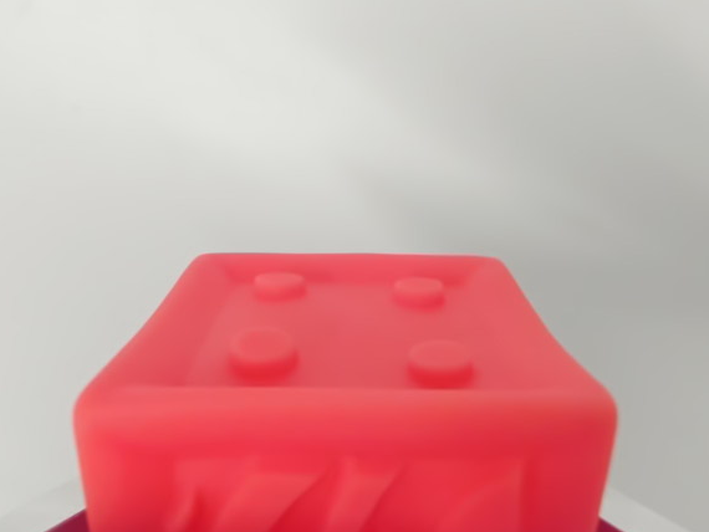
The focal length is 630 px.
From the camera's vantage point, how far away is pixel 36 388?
0.779ft

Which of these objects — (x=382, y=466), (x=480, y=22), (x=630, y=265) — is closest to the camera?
(x=382, y=466)

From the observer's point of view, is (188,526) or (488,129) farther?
(488,129)

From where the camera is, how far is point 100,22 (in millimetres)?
203

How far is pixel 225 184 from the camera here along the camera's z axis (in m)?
0.216

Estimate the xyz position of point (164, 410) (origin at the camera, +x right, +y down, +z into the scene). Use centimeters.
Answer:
(-2.0, 1.5, 6.6)

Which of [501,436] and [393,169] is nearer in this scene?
[501,436]

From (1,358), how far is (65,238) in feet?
0.178

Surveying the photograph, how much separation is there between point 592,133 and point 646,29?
3.5 cm

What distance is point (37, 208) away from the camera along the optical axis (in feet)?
0.719

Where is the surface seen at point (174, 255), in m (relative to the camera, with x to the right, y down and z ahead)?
(-0.064, -0.004, 0.223)

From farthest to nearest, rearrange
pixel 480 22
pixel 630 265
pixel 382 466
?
pixel 630 265 → pixel 480 22 → pixel 382 466

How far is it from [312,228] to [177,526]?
156mm

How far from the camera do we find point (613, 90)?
207 mm

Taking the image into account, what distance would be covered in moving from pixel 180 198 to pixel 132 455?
0.530 ft

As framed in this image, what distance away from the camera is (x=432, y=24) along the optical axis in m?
0.202

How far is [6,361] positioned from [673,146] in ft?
0.812

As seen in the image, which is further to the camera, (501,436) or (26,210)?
(26,210)

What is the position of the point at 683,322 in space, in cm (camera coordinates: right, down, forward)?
(11.8, 2.0, 22.8)

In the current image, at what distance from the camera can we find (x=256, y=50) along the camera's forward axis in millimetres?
205

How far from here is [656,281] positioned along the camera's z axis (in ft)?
0.735

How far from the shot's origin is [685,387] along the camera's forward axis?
0.771 ft

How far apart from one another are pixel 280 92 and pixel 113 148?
2.35 inches
